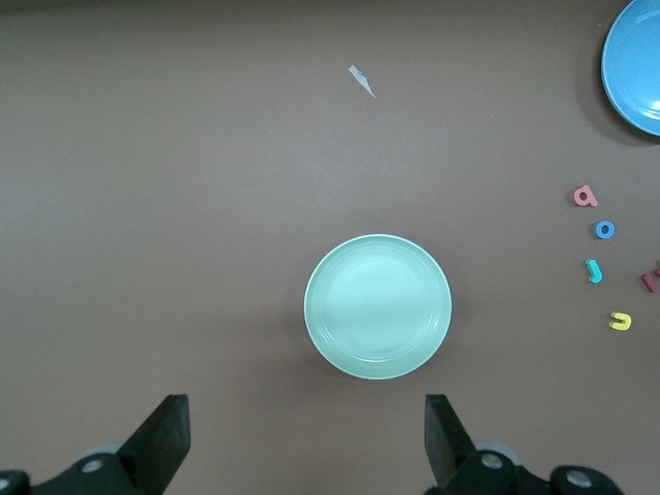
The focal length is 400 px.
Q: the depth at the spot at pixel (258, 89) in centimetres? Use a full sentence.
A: From the lens, the spot at pixel (258, 89) is about 54.5 centimeters away.
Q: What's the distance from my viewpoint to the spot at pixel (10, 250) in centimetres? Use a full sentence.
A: Looking through the camera, the spot at pixel (10, 250) is about 56.6 centimeters away.
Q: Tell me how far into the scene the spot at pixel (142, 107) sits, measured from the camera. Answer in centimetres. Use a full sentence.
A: The distance from the camera to the spot at pixel (142, 107) is 54.9 centimeters.
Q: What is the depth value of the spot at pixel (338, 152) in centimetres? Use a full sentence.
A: The distance between the lens and the spot at pixel (338, 152) is 54.9 centimeters.
